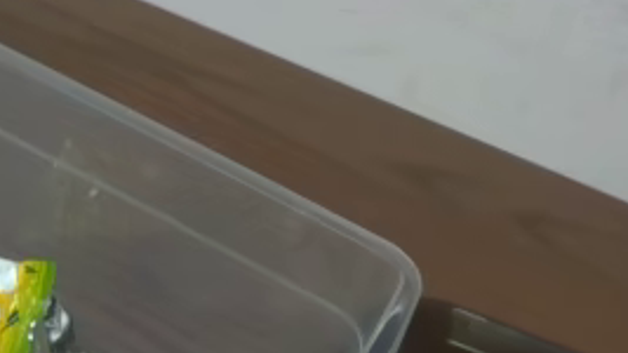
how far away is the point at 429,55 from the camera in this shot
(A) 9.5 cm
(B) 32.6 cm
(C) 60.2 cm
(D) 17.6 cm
C
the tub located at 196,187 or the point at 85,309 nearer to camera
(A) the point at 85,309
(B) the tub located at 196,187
B
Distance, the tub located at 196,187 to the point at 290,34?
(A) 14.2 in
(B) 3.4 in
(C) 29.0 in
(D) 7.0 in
A
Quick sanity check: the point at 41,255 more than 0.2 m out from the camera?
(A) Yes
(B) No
A
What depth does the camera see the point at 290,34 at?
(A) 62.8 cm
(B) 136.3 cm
A
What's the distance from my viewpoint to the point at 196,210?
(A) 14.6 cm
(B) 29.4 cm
B
